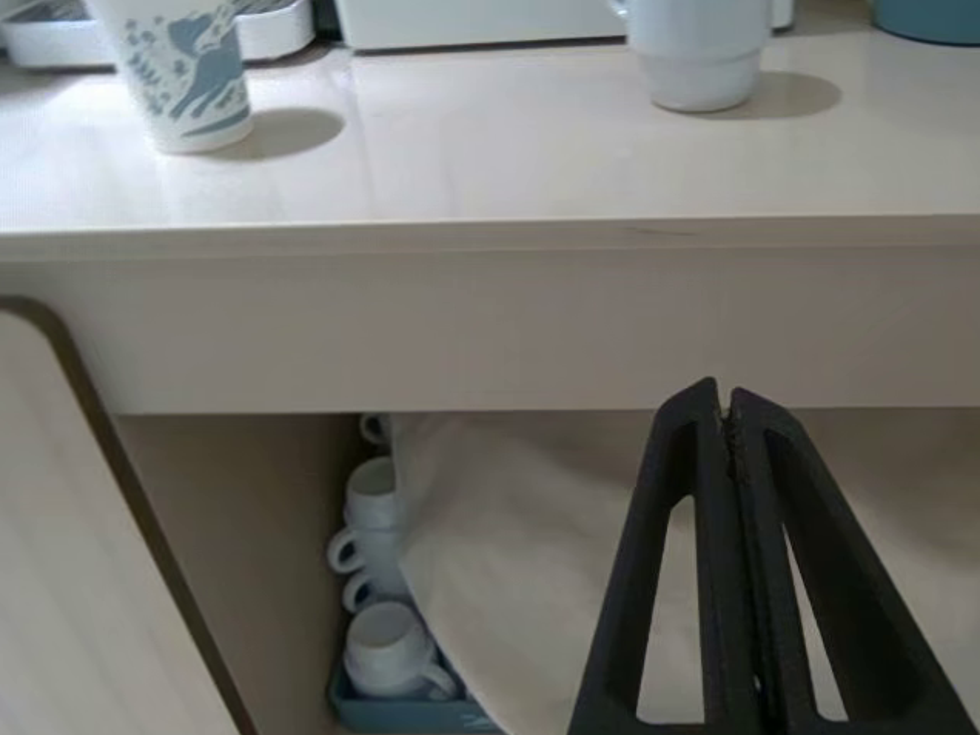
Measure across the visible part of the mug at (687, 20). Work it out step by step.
Real span ~ 7.3 cm
Opposite edges: (621, 20), (766, 20)
Span in the image = 766 - 621 = 145 px
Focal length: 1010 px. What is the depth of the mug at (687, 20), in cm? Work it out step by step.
Distance from the camera = focal length * real span / span in the image = 1010 * 7.3 / 145 = 50.8 cm
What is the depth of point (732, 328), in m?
0.475
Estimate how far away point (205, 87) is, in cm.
50.1
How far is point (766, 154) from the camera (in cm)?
48.7
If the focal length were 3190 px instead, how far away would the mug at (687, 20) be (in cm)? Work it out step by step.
Distance from the camera = focal length * real span / span in the image = 3190 * 7.3 / 145 = 160.6 cm
